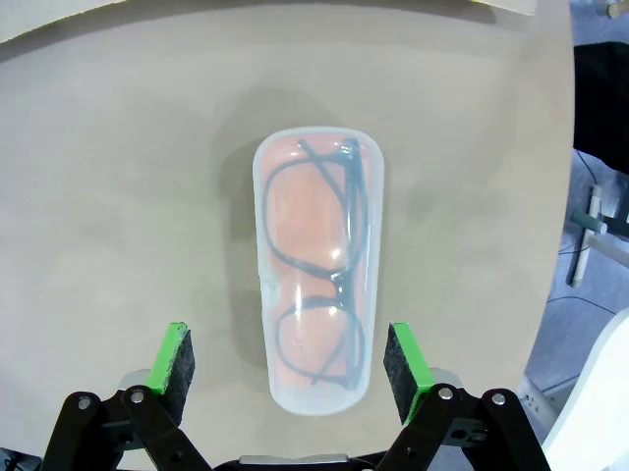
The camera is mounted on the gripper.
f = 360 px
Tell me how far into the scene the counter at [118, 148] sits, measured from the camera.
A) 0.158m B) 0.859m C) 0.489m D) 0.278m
A
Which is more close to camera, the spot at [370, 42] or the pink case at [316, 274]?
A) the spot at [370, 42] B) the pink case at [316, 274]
A
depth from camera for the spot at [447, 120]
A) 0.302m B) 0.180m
B
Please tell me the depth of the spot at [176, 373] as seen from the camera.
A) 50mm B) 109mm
B
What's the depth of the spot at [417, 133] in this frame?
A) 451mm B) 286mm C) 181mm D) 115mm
C
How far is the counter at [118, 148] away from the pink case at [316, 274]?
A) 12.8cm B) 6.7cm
A
